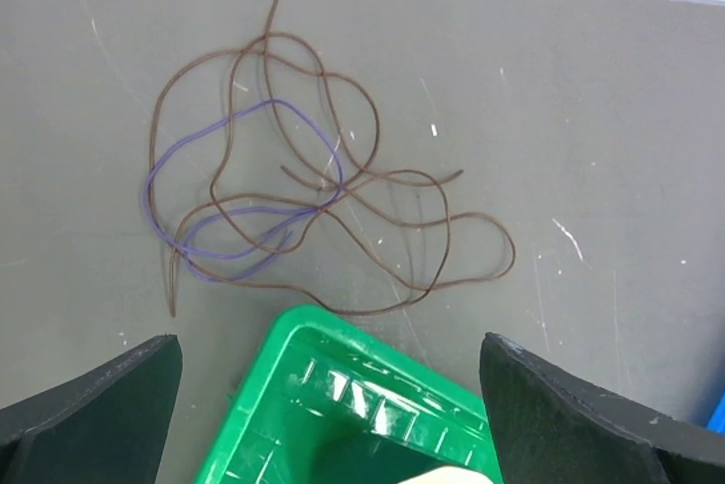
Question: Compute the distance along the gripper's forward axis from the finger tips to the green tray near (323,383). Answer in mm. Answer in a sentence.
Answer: The fingertips would come level with the green tray near (323,383) after a forward move of 79mm.

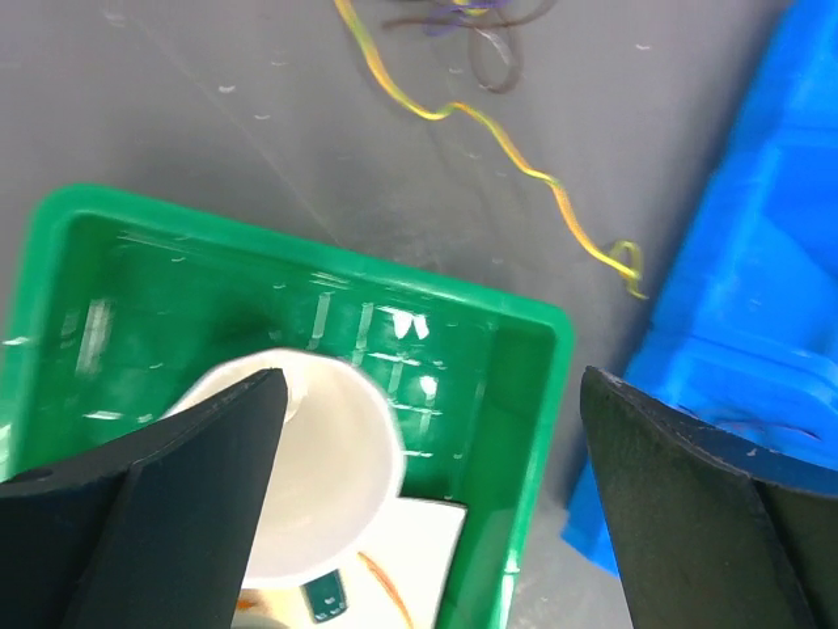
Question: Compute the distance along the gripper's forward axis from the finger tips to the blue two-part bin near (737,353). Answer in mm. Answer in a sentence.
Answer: The fingertips would come level with the blue two-part bin near (737,353) after a forward move of 98mm.

